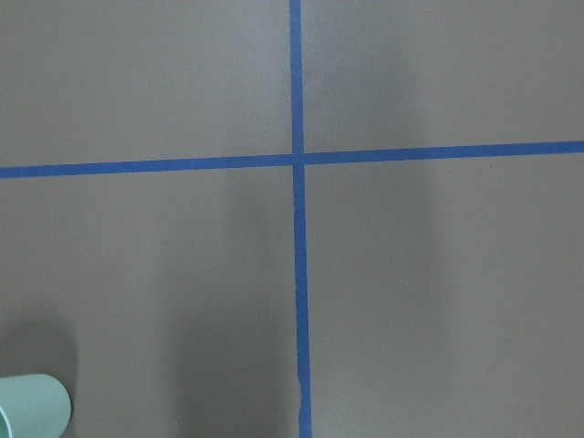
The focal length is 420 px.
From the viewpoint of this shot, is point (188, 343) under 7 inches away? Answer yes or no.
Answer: no
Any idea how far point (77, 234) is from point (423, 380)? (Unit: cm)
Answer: Around 31.5 centimeters, point to point.
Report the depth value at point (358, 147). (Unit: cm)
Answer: About 36.1 centimeters.
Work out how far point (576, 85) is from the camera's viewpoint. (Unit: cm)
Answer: It's about 35.5 centimeters away.
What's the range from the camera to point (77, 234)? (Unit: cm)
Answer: About 36.8 centimeters from the camera.
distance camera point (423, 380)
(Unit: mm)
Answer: About 331 millimeters.
